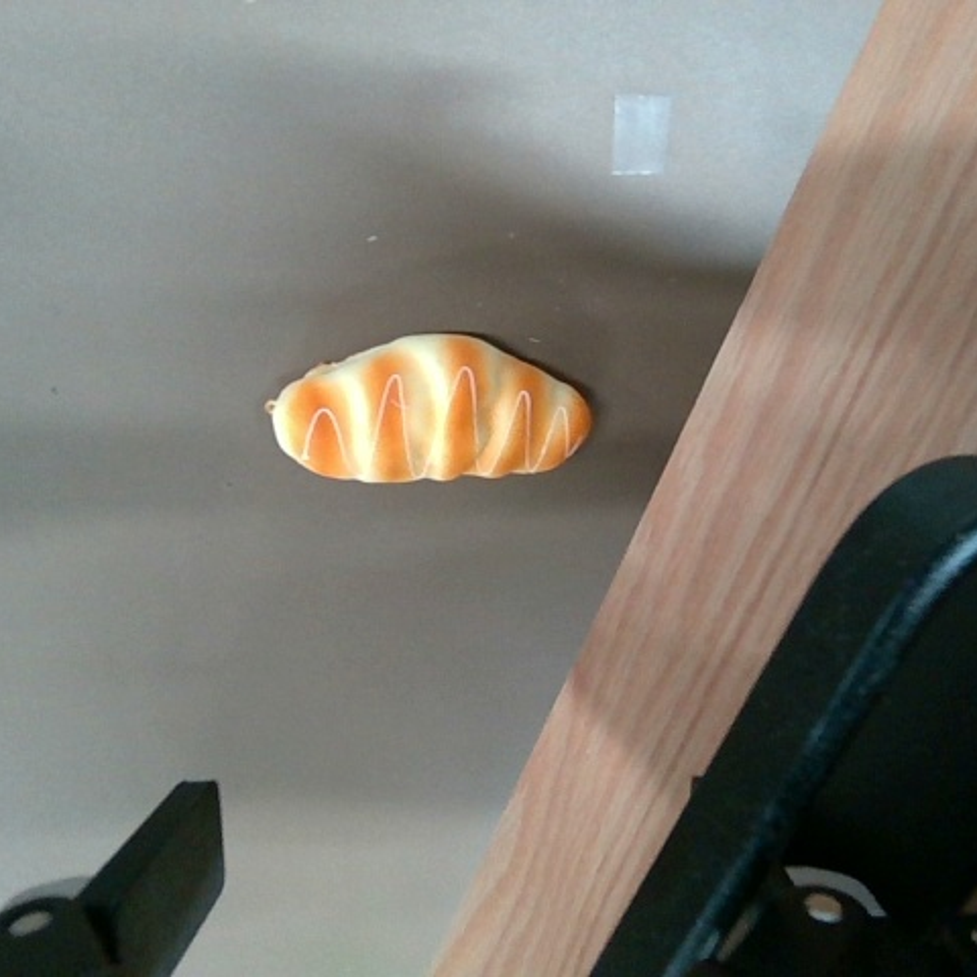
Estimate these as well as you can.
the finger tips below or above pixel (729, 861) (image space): above
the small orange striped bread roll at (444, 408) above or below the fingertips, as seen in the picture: above
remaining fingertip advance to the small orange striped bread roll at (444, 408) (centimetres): 16.2
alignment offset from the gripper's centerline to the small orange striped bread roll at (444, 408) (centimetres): left 1.2 / up 6.3
